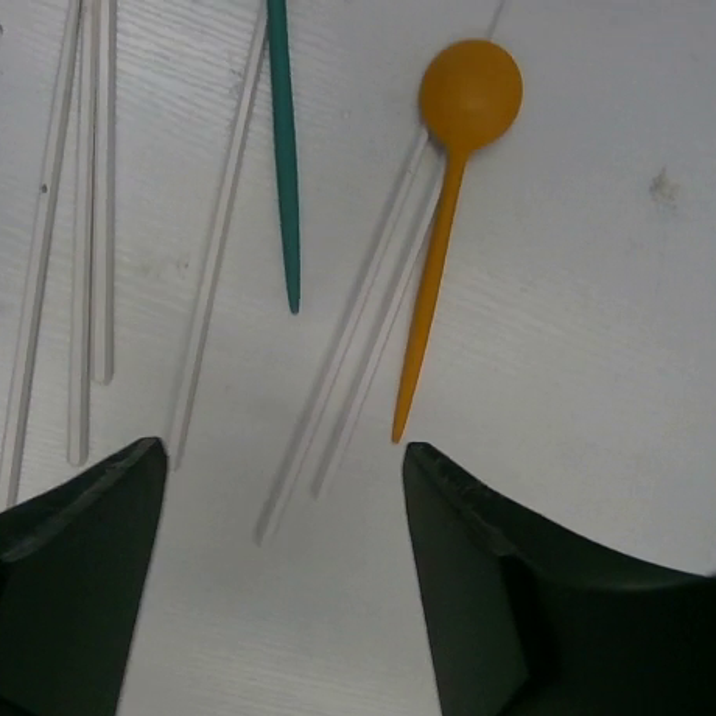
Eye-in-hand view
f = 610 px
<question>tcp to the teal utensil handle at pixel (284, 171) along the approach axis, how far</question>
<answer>About 5.6in.</answer>
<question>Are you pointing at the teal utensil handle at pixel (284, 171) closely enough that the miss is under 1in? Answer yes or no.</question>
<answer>yes</answer>
